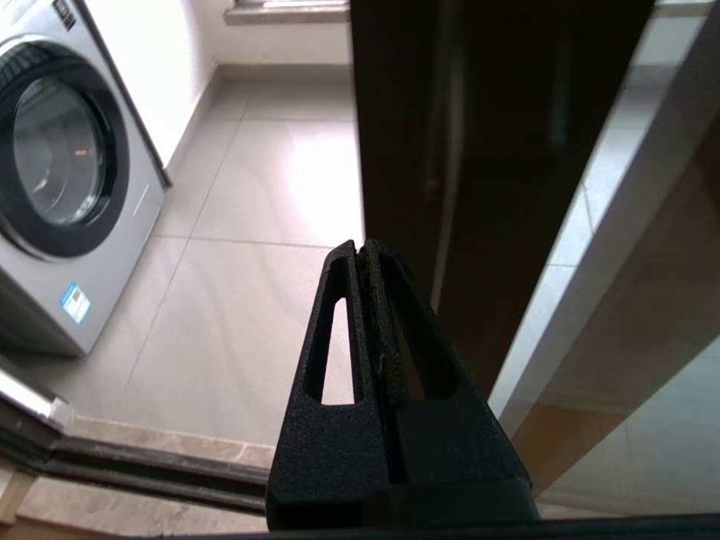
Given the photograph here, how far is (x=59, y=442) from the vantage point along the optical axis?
1.09 m

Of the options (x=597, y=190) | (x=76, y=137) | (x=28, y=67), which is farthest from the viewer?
(x=597, y=190)

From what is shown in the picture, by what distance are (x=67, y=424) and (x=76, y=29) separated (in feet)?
3.10

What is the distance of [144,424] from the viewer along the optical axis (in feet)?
3.75

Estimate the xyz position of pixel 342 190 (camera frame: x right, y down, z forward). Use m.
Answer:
(-0.059, -0.246, 1.486)

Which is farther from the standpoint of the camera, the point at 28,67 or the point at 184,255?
the point at 184,255

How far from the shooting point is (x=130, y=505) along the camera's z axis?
999mm

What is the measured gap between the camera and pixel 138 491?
101.8 cm

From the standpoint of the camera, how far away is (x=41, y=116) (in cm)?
98.6

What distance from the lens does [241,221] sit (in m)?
1.46

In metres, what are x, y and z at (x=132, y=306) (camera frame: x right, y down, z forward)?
(-0.656, 0.105, 1.327)

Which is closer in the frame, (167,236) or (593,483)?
(593,483)

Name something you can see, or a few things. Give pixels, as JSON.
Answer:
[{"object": "door", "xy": [486, 188]}]

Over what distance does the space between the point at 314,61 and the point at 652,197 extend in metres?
1.66

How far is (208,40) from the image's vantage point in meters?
1.70

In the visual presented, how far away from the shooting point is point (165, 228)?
1.47 meters

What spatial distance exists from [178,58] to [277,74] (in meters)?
0.37

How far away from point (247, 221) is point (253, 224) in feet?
0.07
